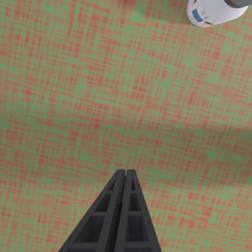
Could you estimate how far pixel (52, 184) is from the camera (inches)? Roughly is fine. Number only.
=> 16
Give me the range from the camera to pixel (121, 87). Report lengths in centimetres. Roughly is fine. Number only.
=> 36
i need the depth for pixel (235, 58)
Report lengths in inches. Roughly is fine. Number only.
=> 13
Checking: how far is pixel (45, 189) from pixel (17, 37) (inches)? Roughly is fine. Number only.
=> 8
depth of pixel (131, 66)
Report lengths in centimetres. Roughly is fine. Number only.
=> 35
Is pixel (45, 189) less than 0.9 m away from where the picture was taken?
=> Yes.
